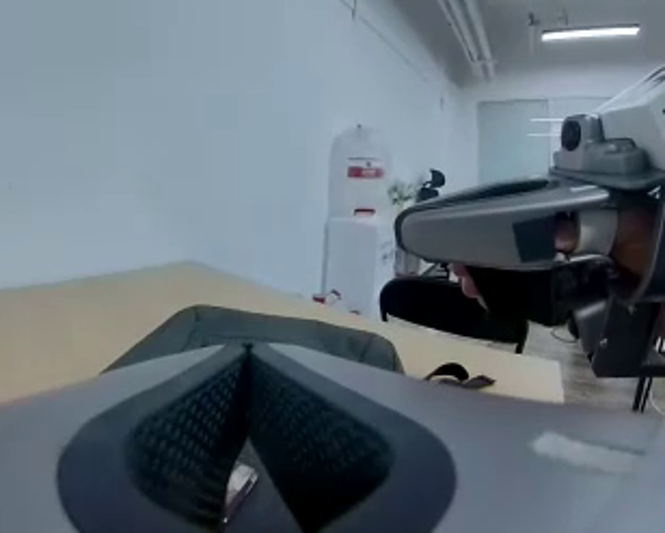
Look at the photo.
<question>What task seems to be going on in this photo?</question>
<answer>Handling a dark bag on a table</answer>
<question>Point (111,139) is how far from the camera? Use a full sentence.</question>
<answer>The z-distance from the camera to point (111,139) is 0.662 m.</answer>
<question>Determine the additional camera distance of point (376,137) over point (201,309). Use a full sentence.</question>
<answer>Depth-wise, point (376,137) exceeds point (201,309) by 1.097 m.</answer>
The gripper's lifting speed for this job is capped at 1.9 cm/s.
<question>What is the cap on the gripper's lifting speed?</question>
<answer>The lifting speed is capped at 1.9 cm/s.</answer>
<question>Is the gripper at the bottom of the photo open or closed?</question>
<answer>The gripper's tips are closed together.</answer>
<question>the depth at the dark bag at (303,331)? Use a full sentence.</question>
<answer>The distance from the camera to the dark bag at (303,331) is 0.466 m.</answer>
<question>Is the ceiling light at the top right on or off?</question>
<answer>On</answer>
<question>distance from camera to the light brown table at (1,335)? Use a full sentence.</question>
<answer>From the viewpoint of this photo, the light brown table at (1,335) is 0.369 m away.</answer>
